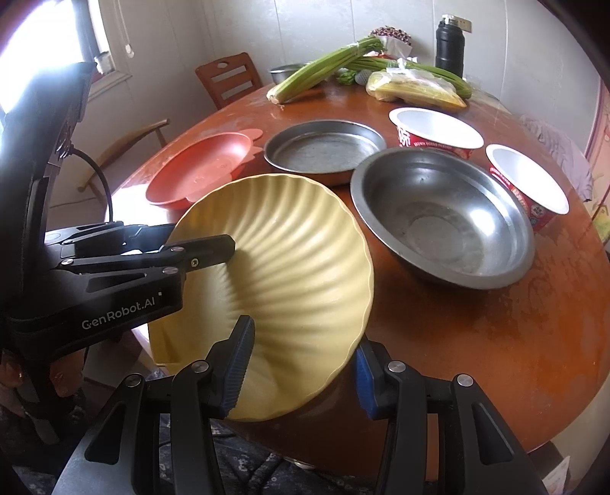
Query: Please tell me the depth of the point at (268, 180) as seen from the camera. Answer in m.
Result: The point at (268, 180) sits about 0.153 m away.
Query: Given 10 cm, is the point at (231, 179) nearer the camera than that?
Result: no
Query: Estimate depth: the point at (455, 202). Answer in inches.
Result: About 6.9 in from the camera.
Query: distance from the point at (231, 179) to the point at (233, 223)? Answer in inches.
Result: approx 2.5 in
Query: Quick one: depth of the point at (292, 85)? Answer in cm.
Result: That's 39.6 cm.
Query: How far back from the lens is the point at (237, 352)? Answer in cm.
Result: That's 8.9 cm.
